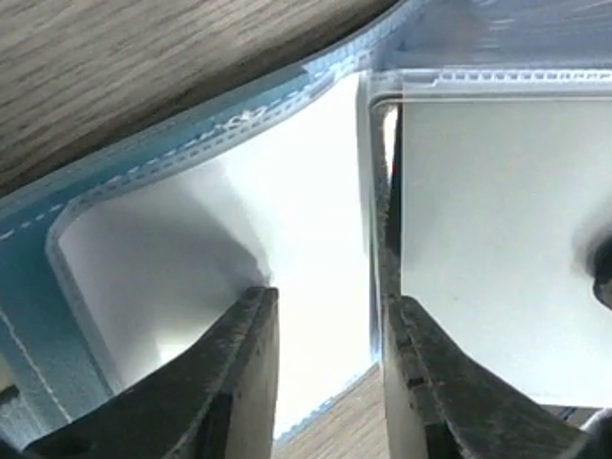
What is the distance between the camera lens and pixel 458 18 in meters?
0.129

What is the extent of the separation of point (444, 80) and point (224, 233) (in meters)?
0.045

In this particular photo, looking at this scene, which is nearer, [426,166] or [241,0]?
[241,0]

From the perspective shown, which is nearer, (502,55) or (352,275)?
(502,55)

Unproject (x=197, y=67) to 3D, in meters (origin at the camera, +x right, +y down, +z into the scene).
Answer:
(-0.016, -0.024, 0.113)

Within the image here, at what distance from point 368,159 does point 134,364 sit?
0.055 metres

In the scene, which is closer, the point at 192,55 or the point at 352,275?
the point at 192,55

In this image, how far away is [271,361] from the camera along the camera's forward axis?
0.135 metres

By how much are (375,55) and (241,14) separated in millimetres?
26

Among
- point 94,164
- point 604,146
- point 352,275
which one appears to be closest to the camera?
point 94,164

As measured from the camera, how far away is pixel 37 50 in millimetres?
95

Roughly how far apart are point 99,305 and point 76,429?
0.148 feet

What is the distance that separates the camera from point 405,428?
0.099 meters

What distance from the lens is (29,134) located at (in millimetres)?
102

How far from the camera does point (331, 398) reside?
0.624ft

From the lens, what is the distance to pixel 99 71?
0.103 meters

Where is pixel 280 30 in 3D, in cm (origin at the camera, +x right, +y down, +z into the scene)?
(-0.4, -3.1, 11.8)

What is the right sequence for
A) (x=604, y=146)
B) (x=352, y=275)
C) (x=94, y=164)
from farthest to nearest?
(x=352, y=275), (x=604, y=146), (x=94, y=164)

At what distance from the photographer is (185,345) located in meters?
0.141

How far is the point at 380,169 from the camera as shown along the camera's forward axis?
0.139 meters

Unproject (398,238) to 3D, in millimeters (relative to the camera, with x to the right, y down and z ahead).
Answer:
(18, 2, 148)

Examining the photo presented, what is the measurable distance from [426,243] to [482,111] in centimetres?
3.2
